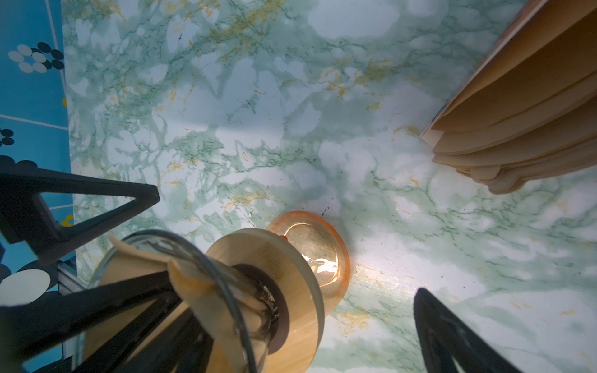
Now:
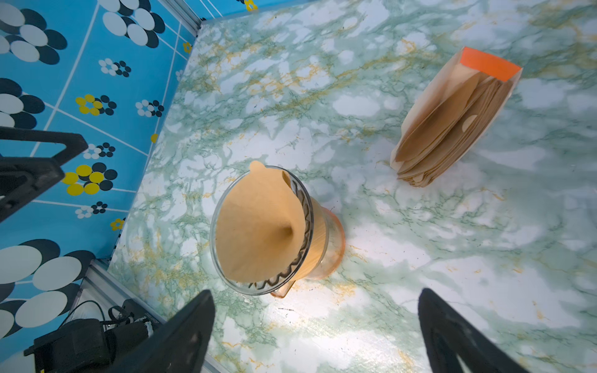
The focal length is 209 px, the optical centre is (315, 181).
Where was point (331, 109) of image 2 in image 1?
[306, 29]
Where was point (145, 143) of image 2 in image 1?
[58, 112]
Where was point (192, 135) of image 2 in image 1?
[107, 98]
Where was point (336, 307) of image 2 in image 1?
[344, 339]
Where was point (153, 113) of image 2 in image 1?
[48, 65]
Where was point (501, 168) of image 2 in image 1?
out of view
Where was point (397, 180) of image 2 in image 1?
[433, 164]
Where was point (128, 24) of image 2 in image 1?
out of view
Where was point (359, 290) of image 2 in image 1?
[374, 322]
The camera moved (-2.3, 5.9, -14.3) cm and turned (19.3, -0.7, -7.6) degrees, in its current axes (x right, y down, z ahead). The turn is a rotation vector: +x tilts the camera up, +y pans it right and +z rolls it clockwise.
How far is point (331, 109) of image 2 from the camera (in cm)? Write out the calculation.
In image 1: (306, 29)
Lens distortion: small, but non-square pixels can throw off triangulation
Depth ≈ 38.8 cm
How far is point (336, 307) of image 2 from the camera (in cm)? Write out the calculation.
In image 1: (344, 339)
Lens distortion: small, but non-square pixels can throw off triangulation
Depth ≈ 30.3 cm
